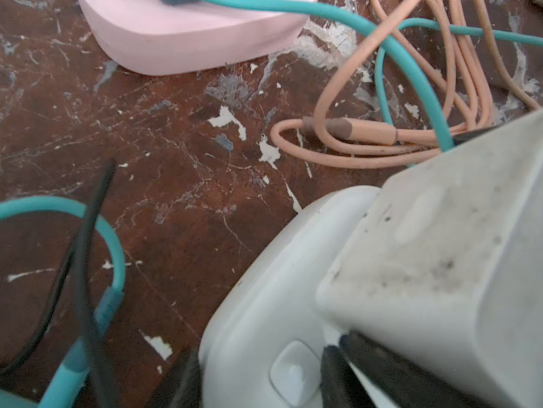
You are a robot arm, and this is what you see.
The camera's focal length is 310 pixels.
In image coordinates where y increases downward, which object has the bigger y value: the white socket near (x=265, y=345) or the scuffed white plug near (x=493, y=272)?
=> The white socket
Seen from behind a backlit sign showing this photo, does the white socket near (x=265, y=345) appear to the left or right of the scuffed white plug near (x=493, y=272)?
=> Right
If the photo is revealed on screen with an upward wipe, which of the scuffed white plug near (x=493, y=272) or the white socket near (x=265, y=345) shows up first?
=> The white socket
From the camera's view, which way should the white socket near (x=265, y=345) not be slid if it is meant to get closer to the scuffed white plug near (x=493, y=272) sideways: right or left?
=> Left
